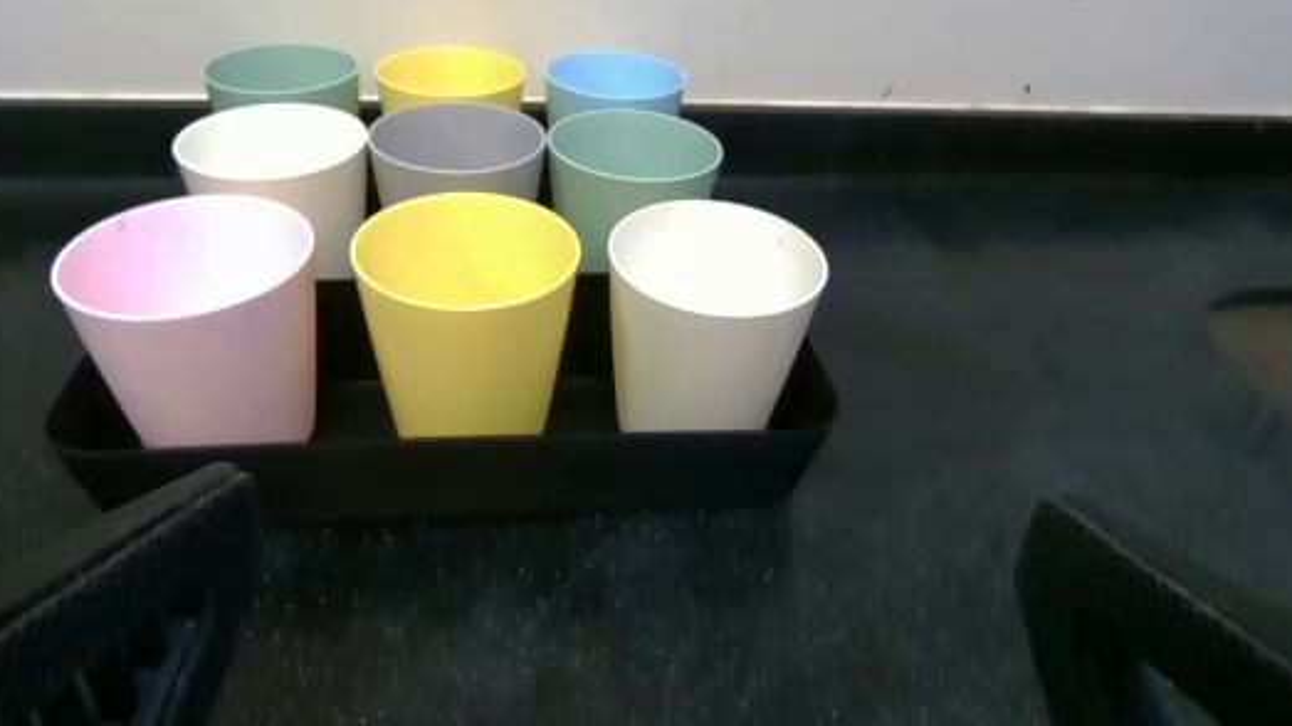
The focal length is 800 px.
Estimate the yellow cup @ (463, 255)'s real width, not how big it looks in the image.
Around 6.3 cm across.
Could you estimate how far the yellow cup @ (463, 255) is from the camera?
The camera is 30.3 cm from the yellow cup @ (463, 255).
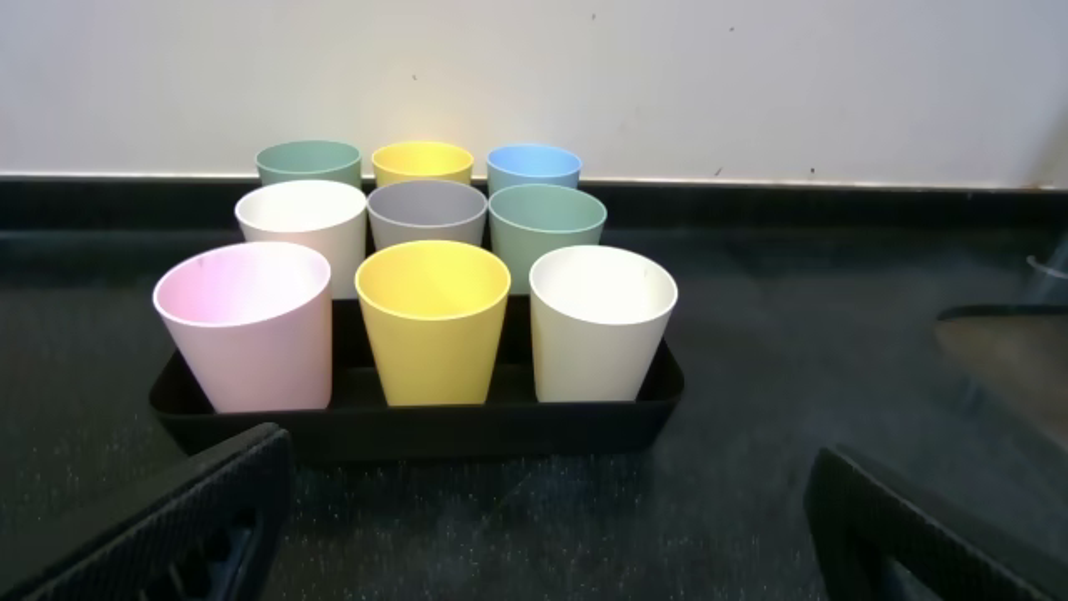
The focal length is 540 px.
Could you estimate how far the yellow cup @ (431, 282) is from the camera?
The camera is 30.3 cm from the yellow cup @ (431, 282).
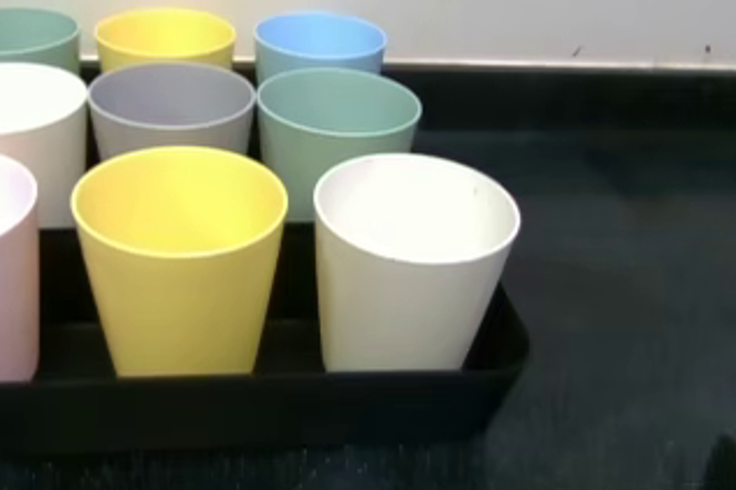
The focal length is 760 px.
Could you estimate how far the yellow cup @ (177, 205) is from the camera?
The camera is 30.3 cm from the yellow cup @ (177, 205).
